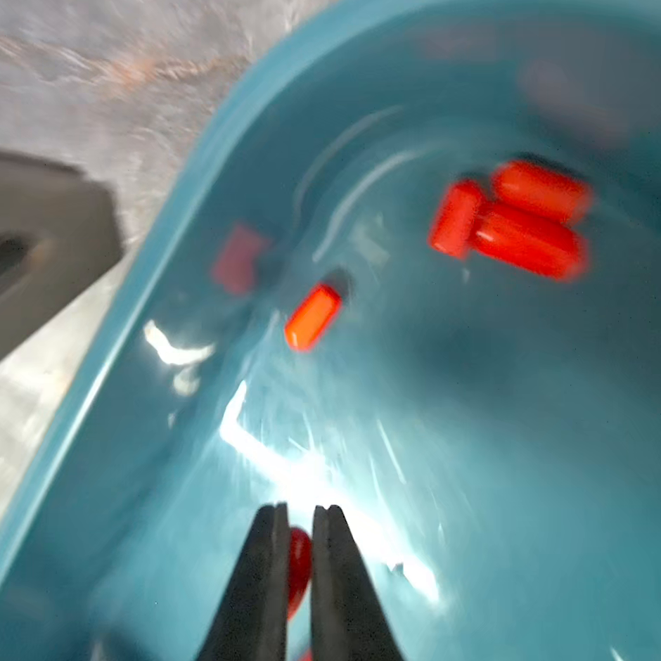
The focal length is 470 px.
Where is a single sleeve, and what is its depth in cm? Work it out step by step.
Pixel: (313, 317)
Edges: (291, 347), (333, 288)
Apparent size = √((333 − 291)² + (347 − 288)²) = 72 px
Actual size ≈ 2.0 cm
Distance from the camera = focal length × actual size ÷ apparent size = 470 × 2.0 ÷ 72 = 13.1 cm
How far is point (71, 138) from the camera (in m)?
0.152
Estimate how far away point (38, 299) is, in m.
0.083
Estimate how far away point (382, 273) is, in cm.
13.0
